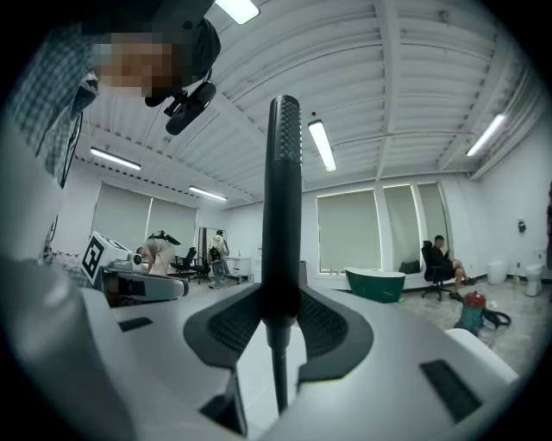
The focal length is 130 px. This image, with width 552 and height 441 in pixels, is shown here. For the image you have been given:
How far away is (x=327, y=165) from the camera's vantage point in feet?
7.420

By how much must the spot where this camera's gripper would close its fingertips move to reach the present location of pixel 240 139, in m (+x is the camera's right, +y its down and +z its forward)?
(-0.672, -1.511, 1.975)

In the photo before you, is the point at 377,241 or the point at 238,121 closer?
the point at 238,121

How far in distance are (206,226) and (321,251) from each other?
4279mm

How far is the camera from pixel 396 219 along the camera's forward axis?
2.566 metres

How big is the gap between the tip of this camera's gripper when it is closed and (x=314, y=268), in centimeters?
366.5

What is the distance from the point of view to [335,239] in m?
3.340

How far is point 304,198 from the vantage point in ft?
12.902

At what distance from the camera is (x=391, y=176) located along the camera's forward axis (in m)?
2.502

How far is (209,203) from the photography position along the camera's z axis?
5.056m

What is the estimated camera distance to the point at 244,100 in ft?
4.516

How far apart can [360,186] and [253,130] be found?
301.6cm

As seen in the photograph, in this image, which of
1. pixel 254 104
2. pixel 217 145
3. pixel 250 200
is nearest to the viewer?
pixel 254 104

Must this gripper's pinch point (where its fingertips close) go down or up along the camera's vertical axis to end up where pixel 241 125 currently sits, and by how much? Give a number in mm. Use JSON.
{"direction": "up", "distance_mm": 1390}

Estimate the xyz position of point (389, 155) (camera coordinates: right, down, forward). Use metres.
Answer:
(2.414, -1.395, 2.134)

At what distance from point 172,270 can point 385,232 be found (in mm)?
6424

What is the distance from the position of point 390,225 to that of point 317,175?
7.378ft

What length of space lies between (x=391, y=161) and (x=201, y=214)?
6262mm

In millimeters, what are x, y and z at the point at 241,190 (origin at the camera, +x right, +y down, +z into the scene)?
(-1200, -947, 4104)

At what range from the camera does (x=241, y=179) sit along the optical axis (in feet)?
11.385

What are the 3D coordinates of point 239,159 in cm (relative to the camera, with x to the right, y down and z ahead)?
(-84.3, -131.6, 264.1)

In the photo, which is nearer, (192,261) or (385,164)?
(385,164)

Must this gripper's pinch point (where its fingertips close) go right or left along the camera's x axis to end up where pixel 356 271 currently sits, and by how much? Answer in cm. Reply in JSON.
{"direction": "right", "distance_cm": 168.8}

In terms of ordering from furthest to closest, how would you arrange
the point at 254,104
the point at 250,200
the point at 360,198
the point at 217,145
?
the point at 250,200, the point at 360,198, the point at 217,145, the point at 254,104

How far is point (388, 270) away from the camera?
245.7 centimetres

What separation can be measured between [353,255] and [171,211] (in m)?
6.052

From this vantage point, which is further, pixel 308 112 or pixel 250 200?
pixel 250 200
